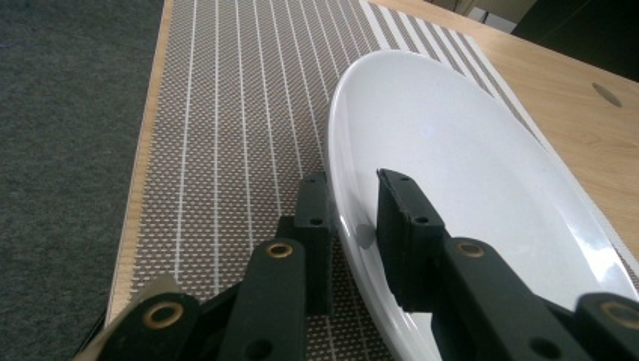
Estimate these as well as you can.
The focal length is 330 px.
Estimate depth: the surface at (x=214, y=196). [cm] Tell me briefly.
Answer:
The surface at (x=214, y=196) lies at roughly 12.8 cm from the camera.
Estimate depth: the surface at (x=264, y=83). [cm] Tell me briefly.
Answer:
The surface at (x=264, y=83) lies at roughly 18.0 cm from the camera.
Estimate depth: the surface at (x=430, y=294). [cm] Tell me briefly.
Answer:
The surface at (x=430, y=294) lies at roughly 7.8 cm from the camera.
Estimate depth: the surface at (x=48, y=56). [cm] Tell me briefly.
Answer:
The surface at (x=48, y=56) lies at roughly 84.1 cm from the camera.
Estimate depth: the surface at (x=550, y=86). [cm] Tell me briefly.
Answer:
The surface at (x=550, y=86) lies at roughly 37.4 cm from the camera.
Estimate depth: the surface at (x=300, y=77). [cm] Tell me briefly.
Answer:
The surface at (x=300, y=77) lies at roughly 19.6 cm from the camera.
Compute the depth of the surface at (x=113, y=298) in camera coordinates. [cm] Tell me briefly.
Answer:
The distance between the lens and the surface at (x=113, y=298) is 9.6 cm.
